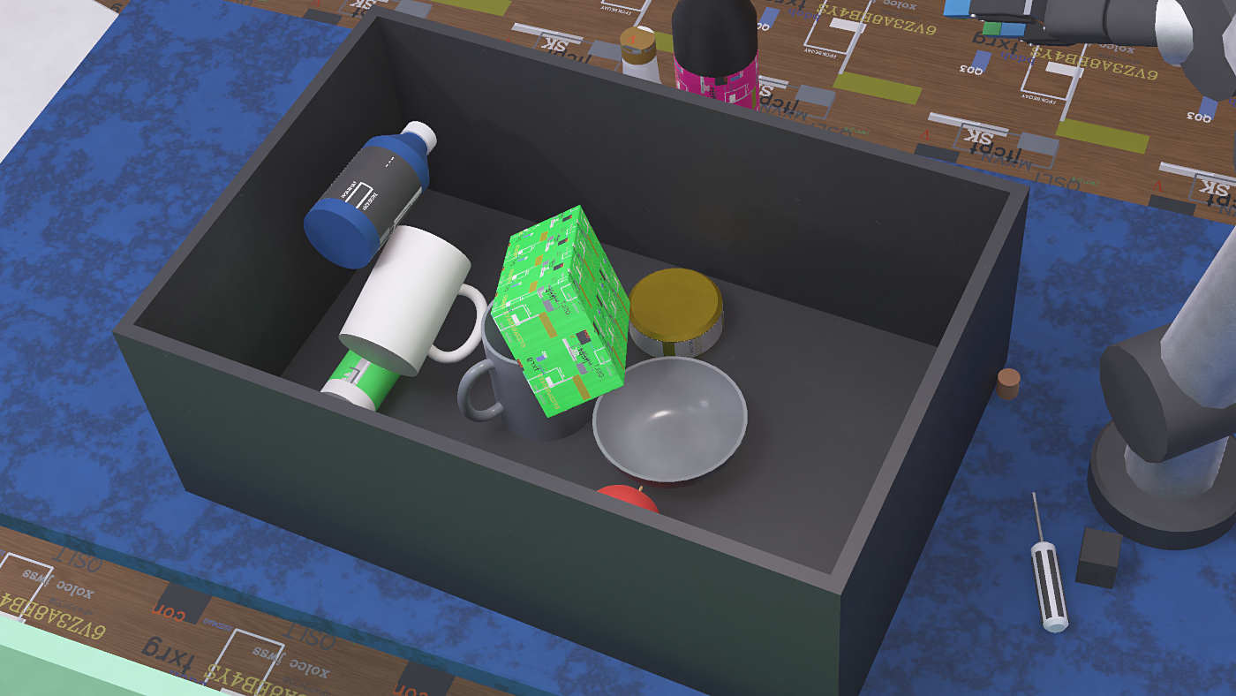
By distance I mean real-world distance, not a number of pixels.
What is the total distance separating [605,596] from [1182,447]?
0.445 m

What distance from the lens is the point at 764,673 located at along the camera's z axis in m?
1.386

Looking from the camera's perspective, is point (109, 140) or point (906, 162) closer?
point (906, 162)

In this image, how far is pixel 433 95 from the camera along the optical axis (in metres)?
1.699

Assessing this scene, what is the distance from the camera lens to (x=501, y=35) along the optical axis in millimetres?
3152

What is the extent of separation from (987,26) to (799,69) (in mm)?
1450

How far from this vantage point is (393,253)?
158.5 centimetres

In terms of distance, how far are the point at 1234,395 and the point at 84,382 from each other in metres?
0.992

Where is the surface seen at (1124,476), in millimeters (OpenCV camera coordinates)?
(407, 103, 1509)

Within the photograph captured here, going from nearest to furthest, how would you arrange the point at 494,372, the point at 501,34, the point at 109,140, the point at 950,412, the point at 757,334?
the point at 950,412 < the point at 494,372 < the point at 757,334 < the point at 109,140 < the point at 501,34

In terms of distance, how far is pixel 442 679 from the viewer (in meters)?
2.402

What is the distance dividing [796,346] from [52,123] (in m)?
0.814

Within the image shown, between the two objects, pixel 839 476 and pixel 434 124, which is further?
pixel 434 124

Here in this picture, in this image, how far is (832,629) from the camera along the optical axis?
129.0 cm

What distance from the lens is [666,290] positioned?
5.462ft

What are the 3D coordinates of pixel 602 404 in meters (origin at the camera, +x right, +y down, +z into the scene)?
(-0.013, 0.048, 1.589)

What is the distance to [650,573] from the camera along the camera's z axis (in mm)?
1348
